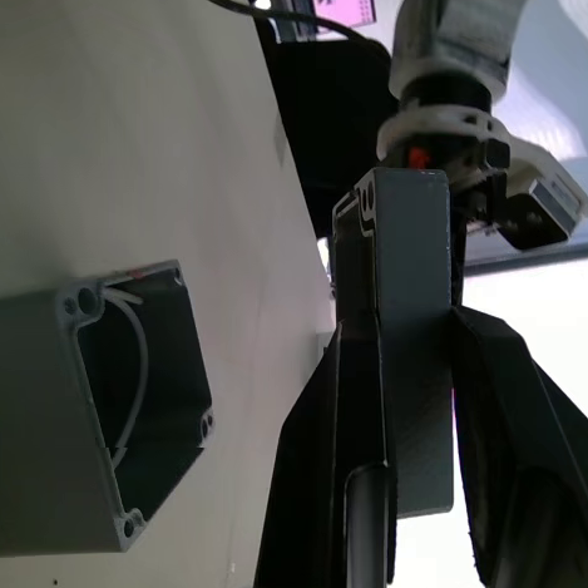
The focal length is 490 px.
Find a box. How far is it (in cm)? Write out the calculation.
Position in the image: (92, 409)
Endpoints: (50, 288), (106, 552)
Size in pixels = sqrt((106 - 50)**2 + (552 - 288)**2) = 270 px
Actual size ~ 7.4 cm
Depth = focal length * actual size / size in pixels = 490 * 7.4 / 270 = 13.4 cm
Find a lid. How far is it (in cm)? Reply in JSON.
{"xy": [415, 335], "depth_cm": 9.9}
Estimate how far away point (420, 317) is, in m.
0.099
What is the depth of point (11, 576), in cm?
15.5
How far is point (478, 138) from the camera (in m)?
0.232
